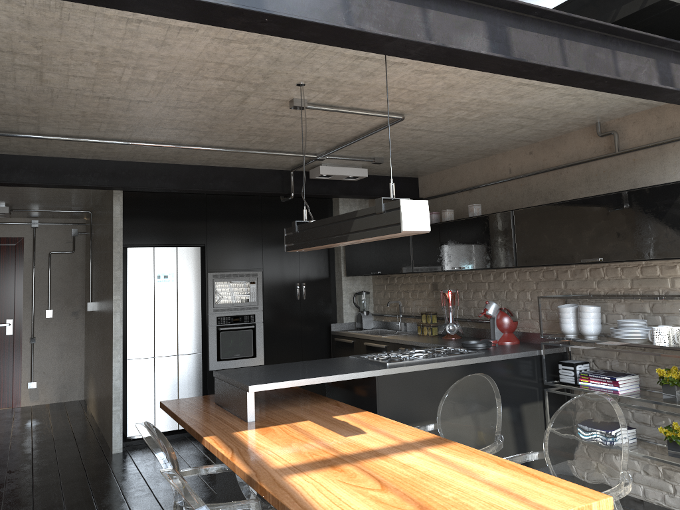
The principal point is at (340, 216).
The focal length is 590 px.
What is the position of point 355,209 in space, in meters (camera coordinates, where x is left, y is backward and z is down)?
(-0.18, -6.75, -0.08)

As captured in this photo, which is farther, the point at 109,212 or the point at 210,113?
the point at 109,212

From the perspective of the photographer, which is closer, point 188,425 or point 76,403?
point 188,425

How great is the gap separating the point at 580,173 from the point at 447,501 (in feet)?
9.64

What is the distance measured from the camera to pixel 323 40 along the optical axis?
76.5 inches

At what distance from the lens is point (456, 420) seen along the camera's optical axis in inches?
121

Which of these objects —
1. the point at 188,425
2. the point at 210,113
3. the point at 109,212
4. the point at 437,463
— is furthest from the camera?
the point at 109,212

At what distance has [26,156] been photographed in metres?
4.33

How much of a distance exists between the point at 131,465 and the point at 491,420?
3.38m

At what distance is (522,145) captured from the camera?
467 cm

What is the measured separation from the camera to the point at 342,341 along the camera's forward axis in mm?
6186

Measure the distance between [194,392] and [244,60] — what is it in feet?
13.5

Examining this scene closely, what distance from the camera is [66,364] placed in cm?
796

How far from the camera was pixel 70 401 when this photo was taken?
311 inches

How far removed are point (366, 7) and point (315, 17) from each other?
0.20 meters

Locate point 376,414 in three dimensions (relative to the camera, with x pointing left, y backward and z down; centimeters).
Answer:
(-20, -320, 108)

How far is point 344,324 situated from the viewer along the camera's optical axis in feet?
21.3

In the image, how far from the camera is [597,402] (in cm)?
249

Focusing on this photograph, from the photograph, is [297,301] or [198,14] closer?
[198,14]

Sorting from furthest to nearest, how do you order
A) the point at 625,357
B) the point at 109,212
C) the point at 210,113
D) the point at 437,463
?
the point at 109,212, the point at 625,357, the point at 210,113, the point at 437,463

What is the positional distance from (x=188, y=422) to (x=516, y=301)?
2764mm

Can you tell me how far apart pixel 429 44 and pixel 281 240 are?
4.61m

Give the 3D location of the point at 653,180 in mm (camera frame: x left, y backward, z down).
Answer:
(-1979, -3714, -231)
